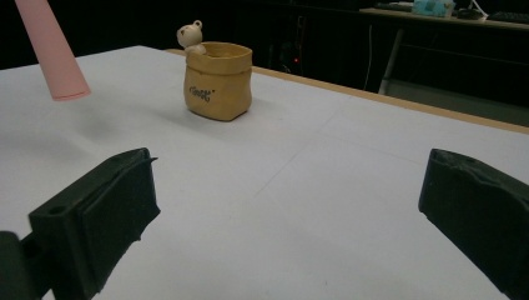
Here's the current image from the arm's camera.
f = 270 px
- From this photo, how wide is the tan pot at (217, 93)?
- About 0.077m
- Between the brush handle at (69, 88) and the tan pot at (217, 93), how far is it?
- About 0.139m
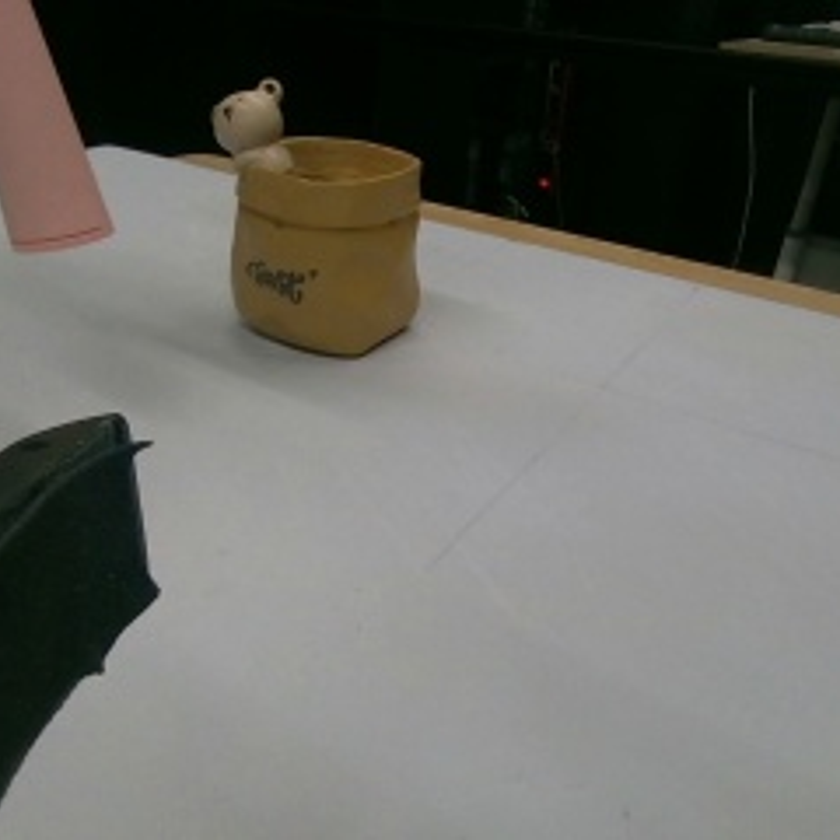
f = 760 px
- Between the tan pot at (323, 285) and the brush handle at (50, 201), how far is it?
- About 0.106m
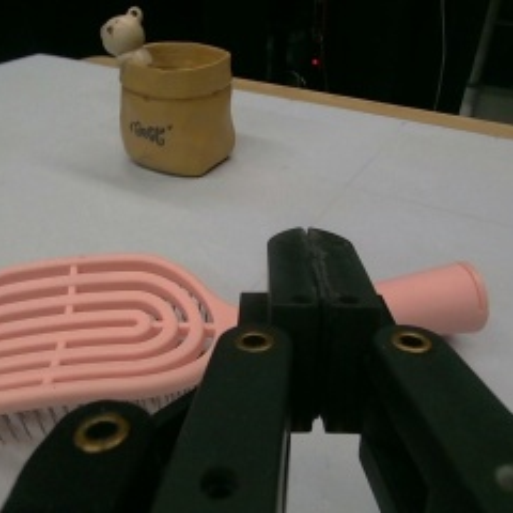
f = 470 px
- Between the tan pot at (176, 90) and the pink brush at (78, 330), how far is it?
- About 0.186m
